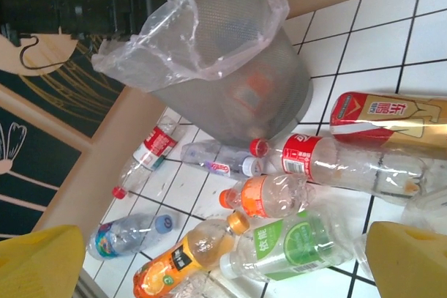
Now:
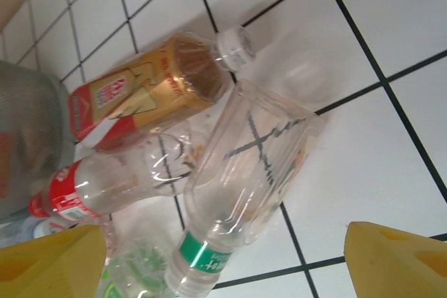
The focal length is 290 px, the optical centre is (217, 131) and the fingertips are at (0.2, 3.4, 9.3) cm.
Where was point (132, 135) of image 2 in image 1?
[373, 143]
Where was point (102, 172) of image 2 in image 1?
[337, 153]
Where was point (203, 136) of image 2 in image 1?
[432, 179]
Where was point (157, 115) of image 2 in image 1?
[412, 142]
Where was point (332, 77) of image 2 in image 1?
out of view
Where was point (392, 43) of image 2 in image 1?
out of view
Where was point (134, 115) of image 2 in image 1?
[395, 132]
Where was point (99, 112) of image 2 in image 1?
[366, 116]
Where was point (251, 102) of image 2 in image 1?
out of view
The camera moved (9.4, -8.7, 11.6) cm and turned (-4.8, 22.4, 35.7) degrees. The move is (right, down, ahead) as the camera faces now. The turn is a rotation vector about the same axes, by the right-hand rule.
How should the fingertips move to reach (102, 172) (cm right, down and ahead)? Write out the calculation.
In image 1: (337, 153)
Lens distortion: small
Corrected for the turn = (337, 153) rotated by (4.8, -22.4, -35.7) degrees = (208, 93)
Disparity in x = 208 − 102 = 106 px
Pixels from centre = 208 − 217 = -9 px
Depth = (focal length × move right − pixels from centre × move ahead) / disparity = (290 × 9.4 − (-9) × 11.6) / 106 = (2726 − (-104.4)) / 106 = 2830.4 / 106 = 26.7 cm
Right of the camera = (x − centre x) × depth / focal length = (102 − 217) × 26.7 / 290 = -10.6 cm
Down from the camera = (y − centre y) × depth / focal length = (172 − 131) × 26.7 / 290 = 3.8 cm
From the fingertips = (right, down, depth) − fingertips = (-10.6, 3.8, 26.7) − (0.2, 3.4, 9.3) = (-10.8, 0.4, 17.4) cm
Is that point where the fingertips would close? no
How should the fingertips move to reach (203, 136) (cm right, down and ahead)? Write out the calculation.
In image 1: (432, 179)
Lens distortion: small
Corrected for the turn = (432, 179) rotated by (4.8, -22.4, -35.7) degrees = (280, 69)
Disparity in x = 280 − 203 = 77 px
Pixels from centre = 280 − 217 = 63 px
Depth = (focal length × move right − pixels from centre × move ahead) / disparity = (290 × 9.4 − 63 × 11.6) / 77 = (2726 − 730.8) / 77 = 1995.2 / 77 = 25.9 cm
Right of the camera = (x − centre x) × depth / focal length = (203 − 217) × 25.9 / 290 = -1.3 cm
Down from the camera = (y − centre y) × depth / focal length = (136 − 131) × 25.9 / 290 = 0.4 cm
From the fingertips = (right, down, depth) − fingertips = (-1.3, 0.4, 25.9) − (0.2, 3.4, 9.3) = (-1.5, -3.0, 16.6) cm
Is that point where the fingertips would close? no
